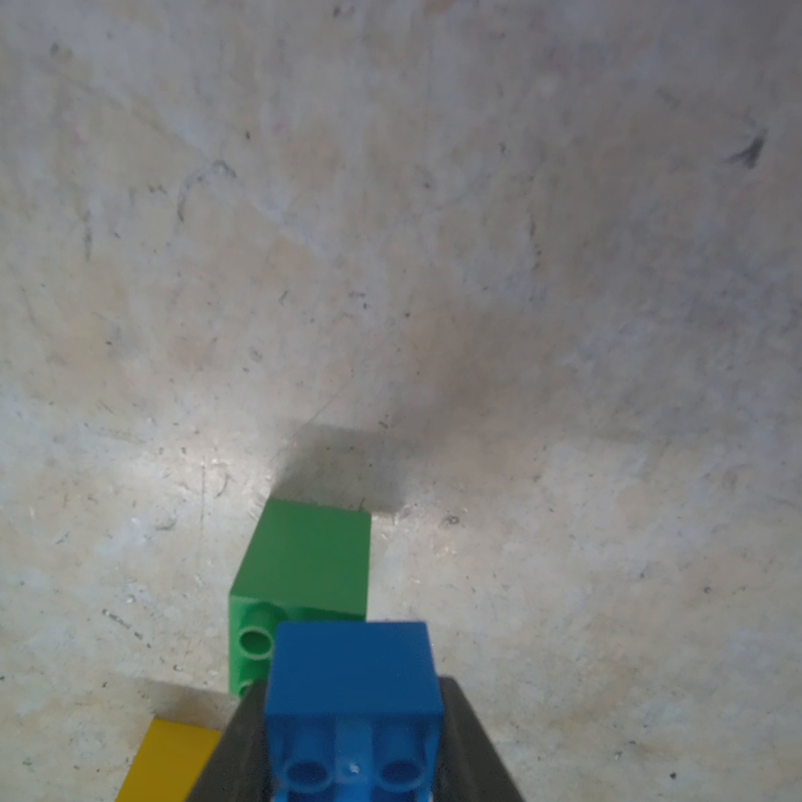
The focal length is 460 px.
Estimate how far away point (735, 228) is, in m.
0.10
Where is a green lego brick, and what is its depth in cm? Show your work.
Pixel: (304, 573)
Edges: (230, 595), (366, 604)
Apparent size = √((366 - 230)² + (604 - 595)²) = 136 px
Actual size ≈ 3.2 cm
Distance = focal length · actual size / apparent size = 460 · 3.2 / 136 = 10.8 cm
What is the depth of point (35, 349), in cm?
12.8
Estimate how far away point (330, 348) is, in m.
0.12
